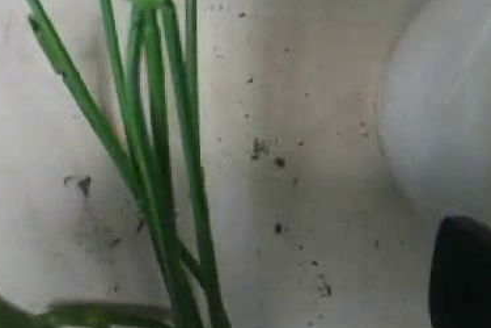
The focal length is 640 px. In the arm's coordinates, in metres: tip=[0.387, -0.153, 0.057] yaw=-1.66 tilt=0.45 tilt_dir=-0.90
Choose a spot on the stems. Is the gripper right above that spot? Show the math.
Stems: pixel (163, 139)
Going straight down, the gripper lands at: (98, 198)
Offset right in the image ≈ 0.016 m
Offset up in the image ≈ 0.016 m
Image right, in the arm's axes = (cos(yaw), sin(yaw)) = (cos(-1.66), sin(-1.66)) = (-0.089, -0.996)
Image up, in the arm's axes = (-sin(yaw), cos(yaw)) = (0.996, -0.089)
Move = offset right · image right + offset up · image up = 0.016 · (-0.089, -0.996) + 0.016 · (0.996, -0.089) = (0.015, -0.017) m
Target = tip + move = (0.387, -0.153) + (0.015, -0.017) = (0.402, -0.170) m
Distance to move = √(0.015² + (-0.017)²) = 0.023 m
Lined up (within 0.02 m)? 0.023 ≥ 0.02, so no
